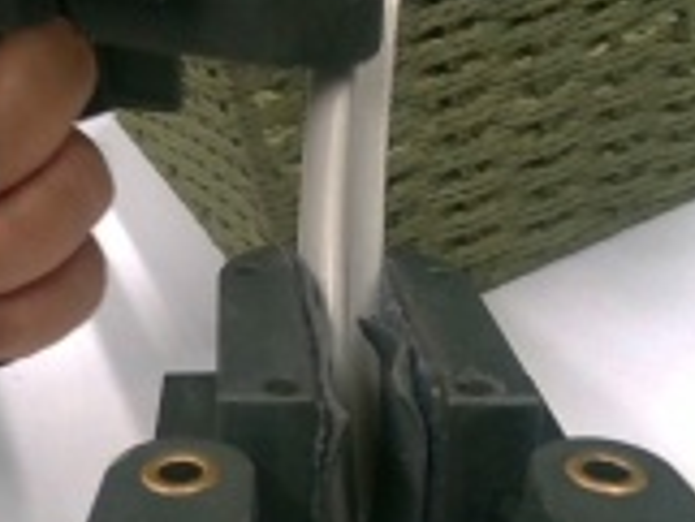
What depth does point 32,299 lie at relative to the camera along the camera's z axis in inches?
6.82

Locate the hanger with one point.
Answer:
(338, 286)

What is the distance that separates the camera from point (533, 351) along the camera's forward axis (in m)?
0.293

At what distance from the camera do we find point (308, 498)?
2.88 inches

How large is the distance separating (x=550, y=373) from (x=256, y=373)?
0.725 ft

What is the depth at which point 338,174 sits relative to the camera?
0.303 feet

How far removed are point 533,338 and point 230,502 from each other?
244mm

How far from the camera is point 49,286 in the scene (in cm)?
17.5

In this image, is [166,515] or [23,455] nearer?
[166,515]

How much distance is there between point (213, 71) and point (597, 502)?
24.4 centimetres

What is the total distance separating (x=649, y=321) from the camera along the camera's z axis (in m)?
0.296

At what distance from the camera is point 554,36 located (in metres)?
0.287

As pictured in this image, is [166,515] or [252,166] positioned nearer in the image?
[166,515]

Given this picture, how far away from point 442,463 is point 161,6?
0.062m

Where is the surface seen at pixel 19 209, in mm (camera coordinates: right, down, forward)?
(-57, -9, 159)

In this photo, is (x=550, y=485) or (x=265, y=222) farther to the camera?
(x=265, y=222)

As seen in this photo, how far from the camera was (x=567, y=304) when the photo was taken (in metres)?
0.308

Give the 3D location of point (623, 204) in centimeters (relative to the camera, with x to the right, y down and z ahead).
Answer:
(9.2, -1.9, 32.9)
